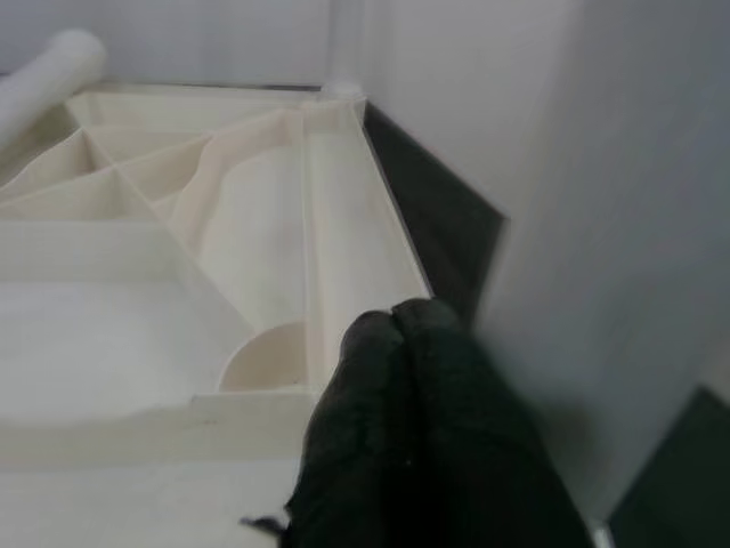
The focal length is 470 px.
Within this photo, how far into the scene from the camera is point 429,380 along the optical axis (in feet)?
0.218

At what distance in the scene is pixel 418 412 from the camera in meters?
0.065

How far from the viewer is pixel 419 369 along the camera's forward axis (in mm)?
70

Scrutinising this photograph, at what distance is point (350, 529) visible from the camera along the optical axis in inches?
2.32

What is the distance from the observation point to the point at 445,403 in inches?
2.48

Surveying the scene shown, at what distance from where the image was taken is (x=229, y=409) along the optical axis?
0.121 m

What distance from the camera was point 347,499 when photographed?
62 mm
